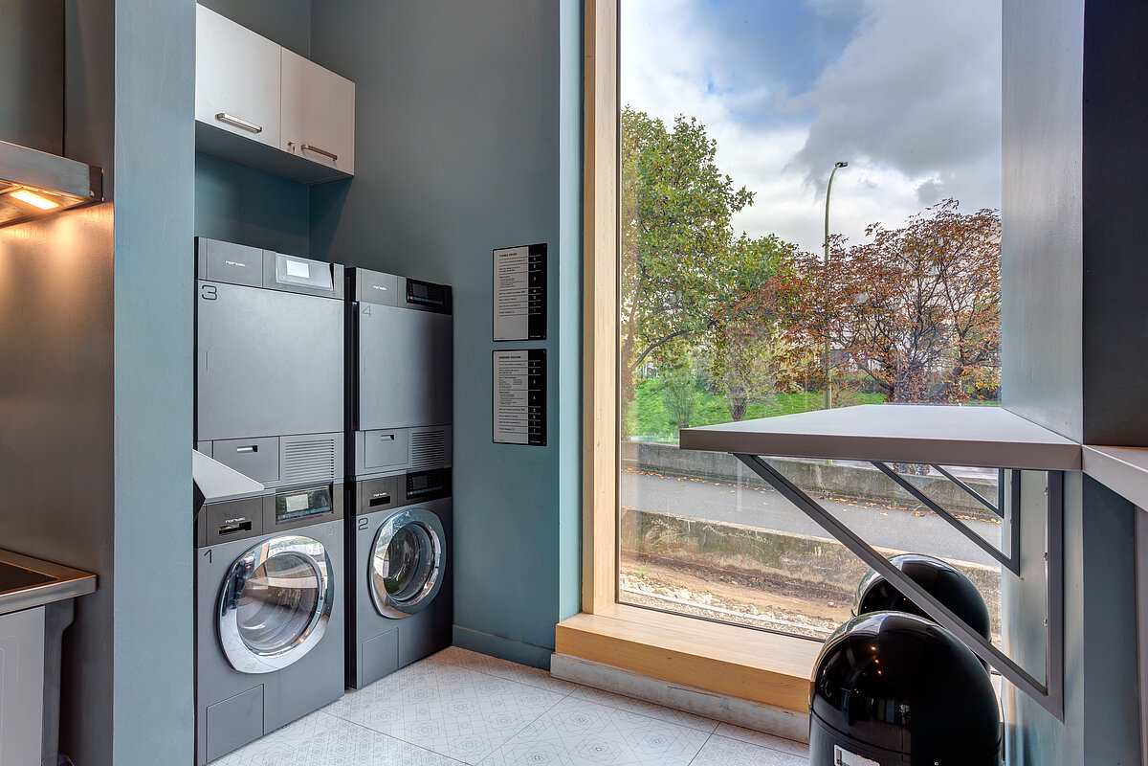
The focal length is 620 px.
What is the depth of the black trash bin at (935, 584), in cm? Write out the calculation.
Edges: (855, 592), (990, 617)
Physical span: about 33.9 cm
Span in pixels = sqrt((990 - 855)^2 + (617 - 592)^2) = 137 px
Distance from the camera = focal length * physical span / span in pixels = 620 * 33.9 / 137 = 153.4 cm
